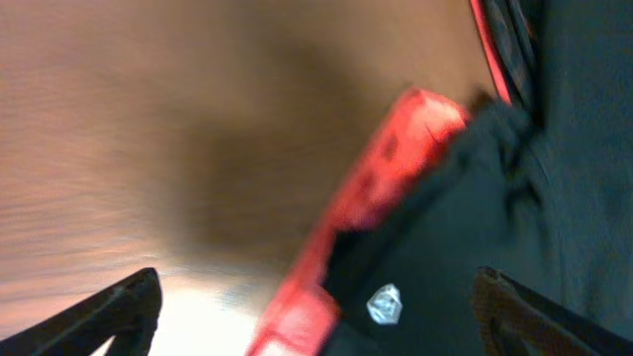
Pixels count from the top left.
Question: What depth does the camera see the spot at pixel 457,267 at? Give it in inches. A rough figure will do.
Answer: 7 inches

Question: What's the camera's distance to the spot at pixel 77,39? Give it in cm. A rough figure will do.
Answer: 16 centimetres

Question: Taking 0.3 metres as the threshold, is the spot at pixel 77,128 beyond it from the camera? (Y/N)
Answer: N

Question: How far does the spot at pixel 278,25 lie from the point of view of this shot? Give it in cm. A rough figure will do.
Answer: 19 centimetres

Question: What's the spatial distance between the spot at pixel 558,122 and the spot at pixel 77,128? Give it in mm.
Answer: 273 millimetres

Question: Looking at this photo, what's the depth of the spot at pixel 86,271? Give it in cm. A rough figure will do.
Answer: 15 centimetres

